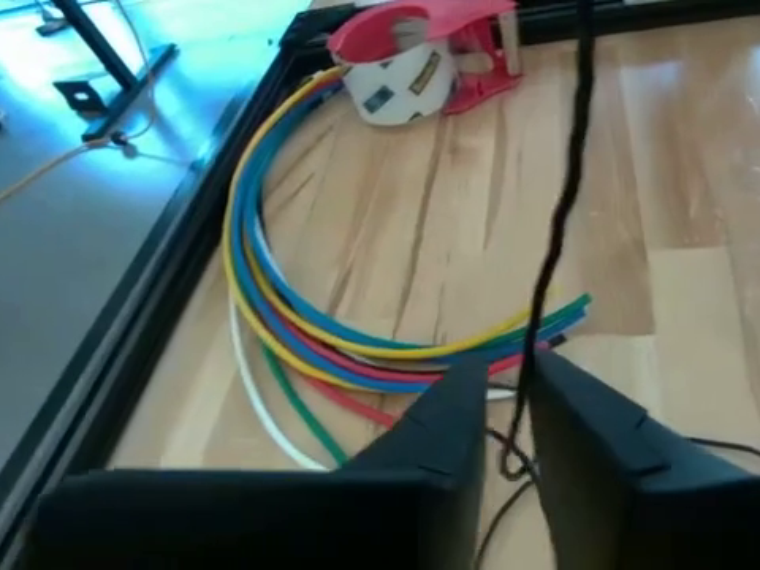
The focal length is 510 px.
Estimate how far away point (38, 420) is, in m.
1.363
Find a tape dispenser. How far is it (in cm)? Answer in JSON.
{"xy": [410, 57], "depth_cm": 34.8}
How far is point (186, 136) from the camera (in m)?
2.123
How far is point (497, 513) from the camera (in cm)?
20.9
